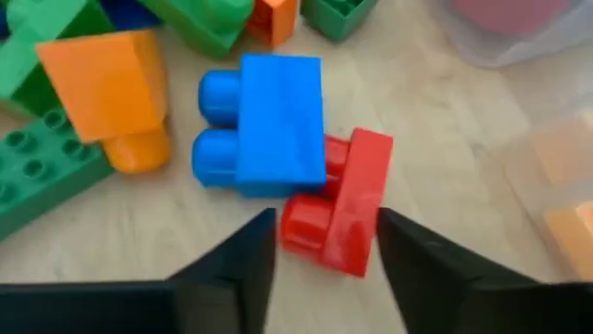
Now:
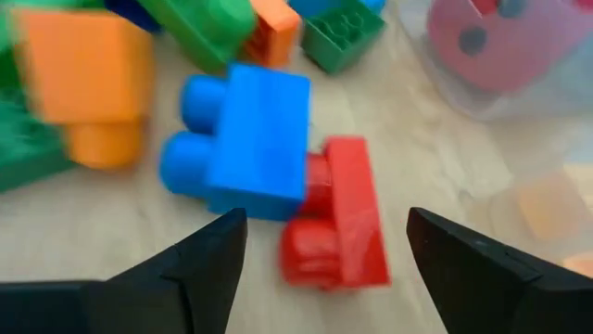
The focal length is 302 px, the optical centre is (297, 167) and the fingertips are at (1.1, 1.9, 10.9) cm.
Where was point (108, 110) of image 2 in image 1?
[137, 123]
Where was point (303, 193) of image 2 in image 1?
[324, 178]
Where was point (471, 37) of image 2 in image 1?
out of view
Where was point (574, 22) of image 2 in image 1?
out of view
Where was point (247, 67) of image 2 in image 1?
[257, 56]
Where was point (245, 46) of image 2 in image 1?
[246, 27]
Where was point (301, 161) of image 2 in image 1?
[321, 148]
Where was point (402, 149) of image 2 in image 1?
[414, 110]
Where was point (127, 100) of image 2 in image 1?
[152, 110]
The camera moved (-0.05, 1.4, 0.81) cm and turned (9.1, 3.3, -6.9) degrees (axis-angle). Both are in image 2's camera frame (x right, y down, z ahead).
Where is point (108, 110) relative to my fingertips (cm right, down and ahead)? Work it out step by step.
Match in image 1: (137, 123)
Lens distortion: small
With the camera's turn undone = (137, 123) rotated by (-9.1, -3.3, 6.9) degrees = (121, 150)
Shift in y = 150 − 110 = 40 px
Pixels from centre = 150 − 167 = -17 px
Depth = (focal length × move down − pixels from centre × move ahead) / shift = (302 × 1.4 − (-17) × 0.81) / 40 = (422.8 − (-13.77)) / 40 = 436.57 / 40 = 10.9 cm
Right of the camera = (x − centre x) × depth / focal length = (108 − 297) × 10.9 / 302 = -6.8 cm
Down from the camera = (y − centre y) × depth / focal length = (110 − 167) × 10.9 / 302 = -2.1 cm
From the fingertips = (right, down, depth) − fingertips = (-6.8, -2.1, 10.9) − (1.1, 1.9, 10.9) = (-7.9, -4.0, 0.0) cm
If I closed now, would that point be between the fingertips? no
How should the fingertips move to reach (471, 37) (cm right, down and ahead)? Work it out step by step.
Match in image 1: out of view, so can't triangulate
Depth ≈ 18.3 cm
Right of the camera ≈ 10.7 cm
Down from the camera ≈ -8.0 cm
From the fingertips = (right, down, depth) − fingertips = (10.7, -8.0, 18.3) − (1.1, 1.9, 10.9) = (9.6, -9.9, 7.4) cm
If I closed now, would that point be between the fingertips? no
